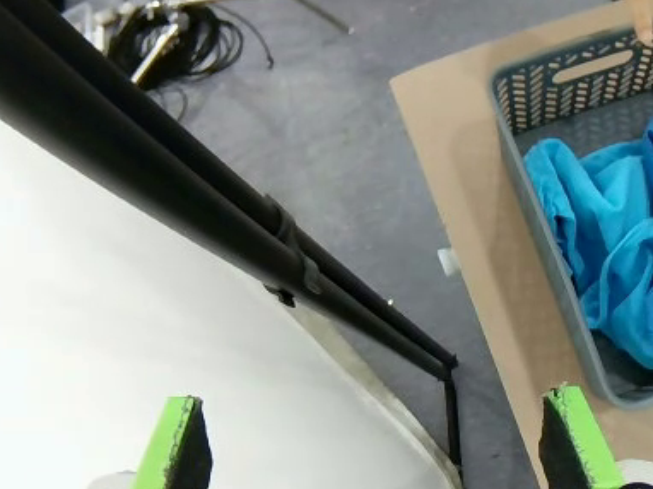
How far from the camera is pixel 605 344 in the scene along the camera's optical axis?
525 mm

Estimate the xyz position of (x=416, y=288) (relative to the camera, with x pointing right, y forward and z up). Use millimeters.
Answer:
(215, 1485, -105)

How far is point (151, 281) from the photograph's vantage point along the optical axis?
91.1 cm

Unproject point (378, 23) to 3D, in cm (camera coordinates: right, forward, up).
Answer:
(14.1, 172.9, 64.4)

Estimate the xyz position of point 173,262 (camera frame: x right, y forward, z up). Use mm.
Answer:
(-270, 1074, -32)

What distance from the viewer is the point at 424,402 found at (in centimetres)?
141.0

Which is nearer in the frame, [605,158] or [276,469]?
[605,158]

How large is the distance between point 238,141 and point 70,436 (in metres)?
1.357

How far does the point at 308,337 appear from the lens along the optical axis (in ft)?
4.664

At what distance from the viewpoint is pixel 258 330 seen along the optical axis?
1146mm

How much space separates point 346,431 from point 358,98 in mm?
972

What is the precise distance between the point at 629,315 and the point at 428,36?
53.83 inches

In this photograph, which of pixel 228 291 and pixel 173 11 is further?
pixel 173 11

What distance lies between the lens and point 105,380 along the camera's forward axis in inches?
22.77

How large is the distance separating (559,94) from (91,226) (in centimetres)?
67.4

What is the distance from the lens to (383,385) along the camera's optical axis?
1424 millimetres

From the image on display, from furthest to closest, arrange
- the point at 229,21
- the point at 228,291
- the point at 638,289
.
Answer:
the point at 229,21 → the point at 228,291 → the point at 638,289

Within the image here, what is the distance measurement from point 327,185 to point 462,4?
660 mm

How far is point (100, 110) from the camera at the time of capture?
0.192 m

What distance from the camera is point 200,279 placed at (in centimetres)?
112.0

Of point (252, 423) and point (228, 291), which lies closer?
point (252, 423)

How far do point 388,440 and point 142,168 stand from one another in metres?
1.058

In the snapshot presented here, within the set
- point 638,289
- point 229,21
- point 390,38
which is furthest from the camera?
point 229,21
